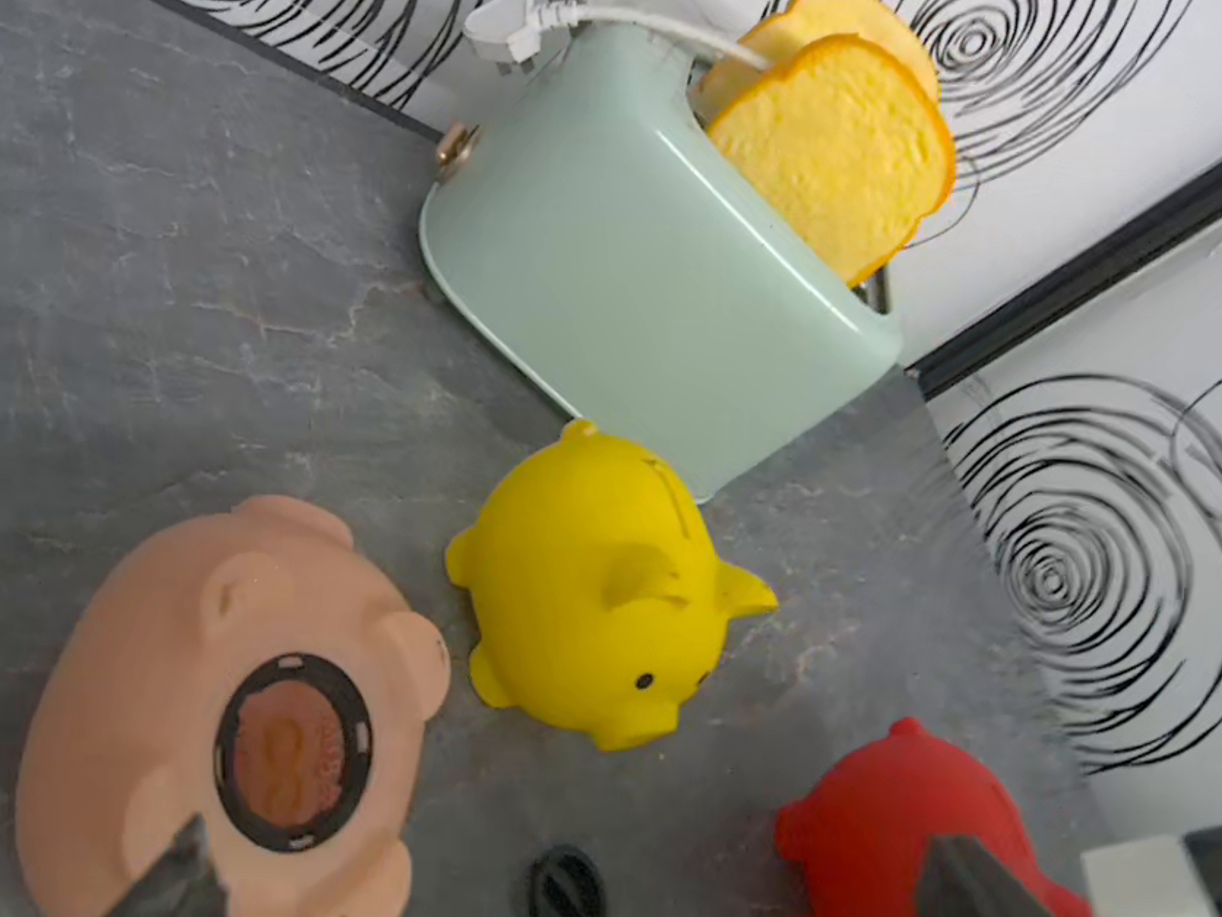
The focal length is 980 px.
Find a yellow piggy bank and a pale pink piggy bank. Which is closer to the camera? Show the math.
Yellow piggy bank: at (591, 572), depth ≈ 37.4 cm
Pale pink piggy bank: at (249, 682), depth ≈ 24.9 cm
Comparison: 24.9 < 37.4
Closer to the camera: pale pink piggy bank
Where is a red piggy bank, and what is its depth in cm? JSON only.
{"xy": [912, 791], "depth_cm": 44.6}
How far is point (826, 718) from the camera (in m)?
0.571
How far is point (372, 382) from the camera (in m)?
0.469
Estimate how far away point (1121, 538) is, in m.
0.835
